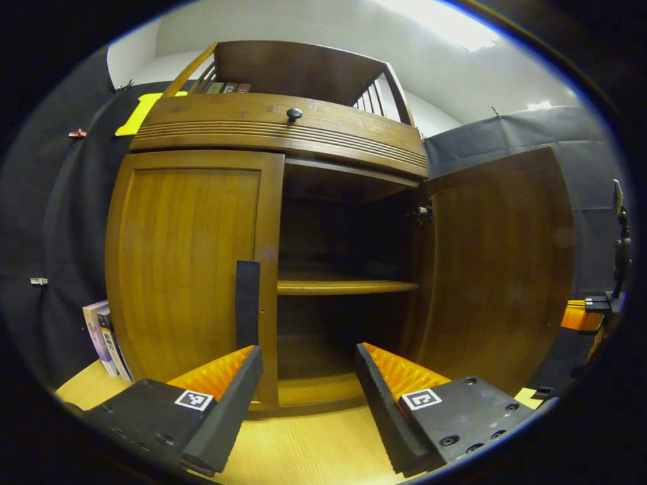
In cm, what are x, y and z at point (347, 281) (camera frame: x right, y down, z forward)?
(5.0, 9.0, 43.2)

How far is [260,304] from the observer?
0.958ft

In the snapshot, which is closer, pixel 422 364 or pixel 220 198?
pixel 220 198

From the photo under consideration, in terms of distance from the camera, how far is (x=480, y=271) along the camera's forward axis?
269 millimetres

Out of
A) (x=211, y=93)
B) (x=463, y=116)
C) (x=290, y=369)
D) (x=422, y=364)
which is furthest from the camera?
(x=463, y=116)

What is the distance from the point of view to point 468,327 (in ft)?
0.891

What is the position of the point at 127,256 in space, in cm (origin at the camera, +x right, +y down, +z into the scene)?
(-29.7, 2.4, 22.7)

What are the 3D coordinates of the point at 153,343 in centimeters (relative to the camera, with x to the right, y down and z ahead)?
(-27.3, 18.8, 23.2)

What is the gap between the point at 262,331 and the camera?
291 millimetres

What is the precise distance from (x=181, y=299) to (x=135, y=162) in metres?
0.272

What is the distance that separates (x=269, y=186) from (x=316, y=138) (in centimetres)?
13.3

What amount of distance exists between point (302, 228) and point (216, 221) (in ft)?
1.410

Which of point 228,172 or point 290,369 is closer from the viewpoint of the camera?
point 228,172

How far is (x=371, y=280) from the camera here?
45.2 centimetres

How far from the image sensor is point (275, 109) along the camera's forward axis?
0.316 m

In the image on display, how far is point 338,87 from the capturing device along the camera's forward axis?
25.62 inches

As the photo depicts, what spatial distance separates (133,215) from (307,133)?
0.328m

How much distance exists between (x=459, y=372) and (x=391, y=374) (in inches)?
12.54

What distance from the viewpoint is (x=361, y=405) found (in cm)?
36.2

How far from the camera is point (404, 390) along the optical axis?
77 mm

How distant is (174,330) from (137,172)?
0.976ft

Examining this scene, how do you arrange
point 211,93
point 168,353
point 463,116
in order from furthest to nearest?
1. point 463,116
2. point 211,93
3. point 168,353

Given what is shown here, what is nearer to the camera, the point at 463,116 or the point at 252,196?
the point at 252,196
